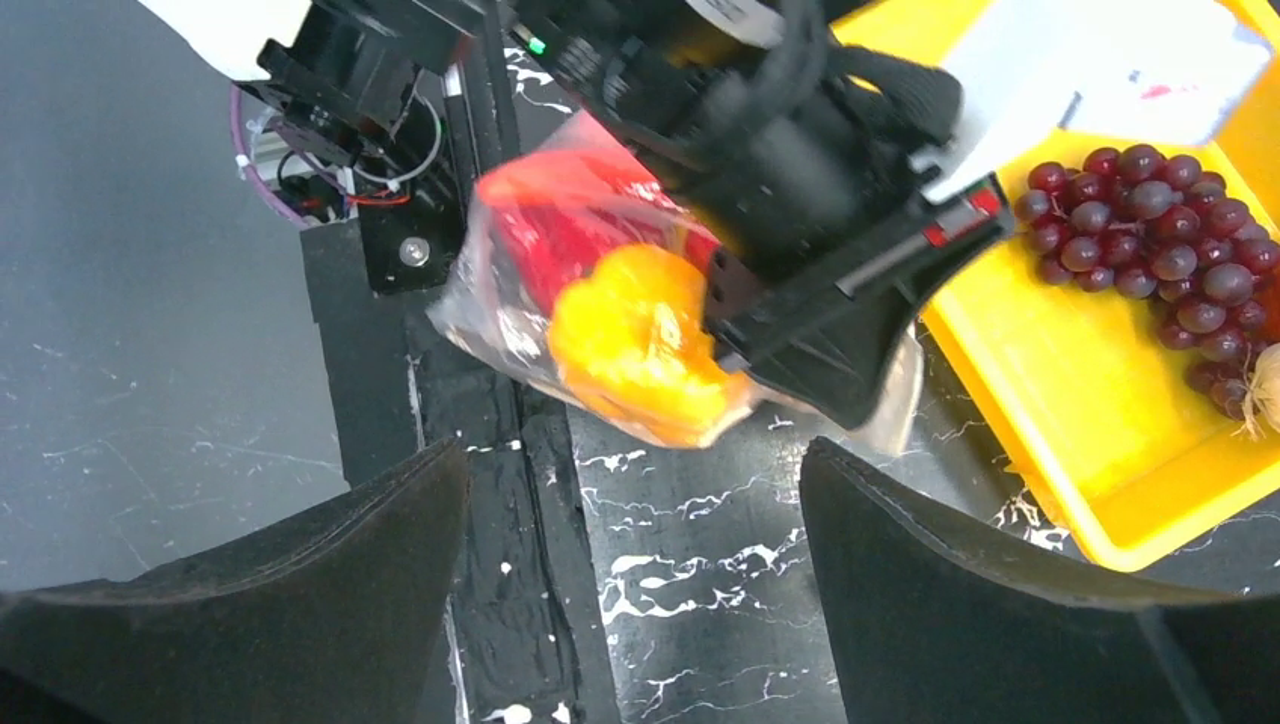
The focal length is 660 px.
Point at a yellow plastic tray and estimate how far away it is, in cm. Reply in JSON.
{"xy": [1140, 468], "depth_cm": 39.7}
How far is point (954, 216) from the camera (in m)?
0.17
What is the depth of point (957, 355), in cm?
38.0
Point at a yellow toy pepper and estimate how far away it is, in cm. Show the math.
Position in the image: (642, 373)
Opposite edges: (603, 258), (684, 446)
Span in pixels = sqrt((684 - 603)^2 + (446 - 258)^2) = 205 px
Actual span ≈ 8.9 cm
Depth = focal length * actual span / span in pixels = 660 * 8.9 / 205 = 28.7 cm
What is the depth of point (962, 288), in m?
0.41
